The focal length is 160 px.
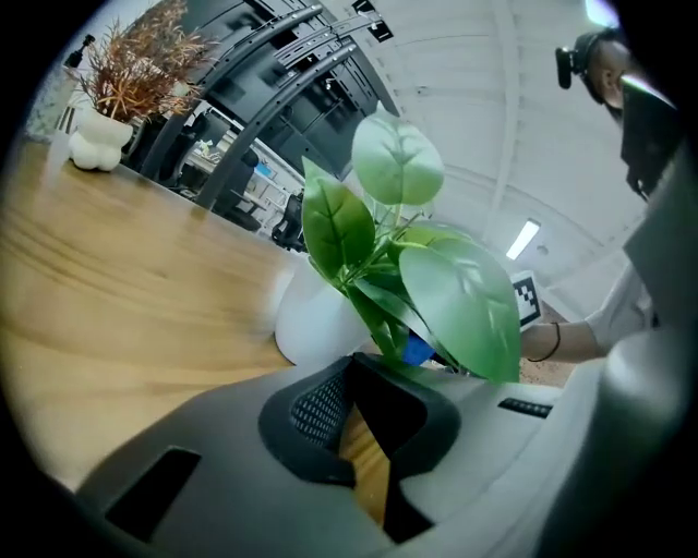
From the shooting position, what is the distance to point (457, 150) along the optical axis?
1.776m

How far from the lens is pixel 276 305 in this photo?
8.10 inches

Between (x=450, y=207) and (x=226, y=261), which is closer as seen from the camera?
(x=226, y=261)

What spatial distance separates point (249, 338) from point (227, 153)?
1.766 feet

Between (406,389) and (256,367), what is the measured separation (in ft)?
0.366

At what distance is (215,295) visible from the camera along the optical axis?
0.454ft

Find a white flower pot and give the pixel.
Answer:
[314,324]

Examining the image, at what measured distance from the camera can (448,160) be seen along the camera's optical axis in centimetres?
204.6

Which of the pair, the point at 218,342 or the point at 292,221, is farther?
the point at 292,221

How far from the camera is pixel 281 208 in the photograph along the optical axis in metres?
2.712

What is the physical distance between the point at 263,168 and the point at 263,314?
3101mm

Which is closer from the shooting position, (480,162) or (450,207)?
(480,162)

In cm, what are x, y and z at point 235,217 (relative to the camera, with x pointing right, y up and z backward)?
(-121.2, 63.4, -146.8)

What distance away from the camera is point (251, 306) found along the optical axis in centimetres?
16.7

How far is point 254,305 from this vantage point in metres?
0.173

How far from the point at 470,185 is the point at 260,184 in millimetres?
3659

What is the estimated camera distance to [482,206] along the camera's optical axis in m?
2.306

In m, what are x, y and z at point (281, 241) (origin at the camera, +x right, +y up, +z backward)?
(-0.925, 0.490, -2.104)
